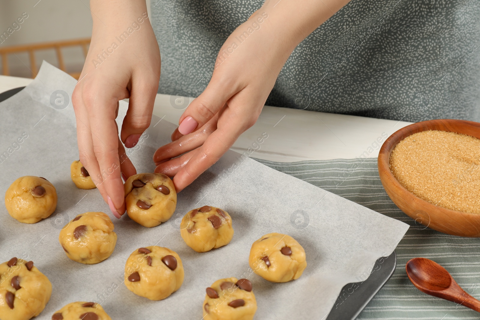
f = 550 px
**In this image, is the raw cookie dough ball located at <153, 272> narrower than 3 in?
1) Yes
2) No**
1

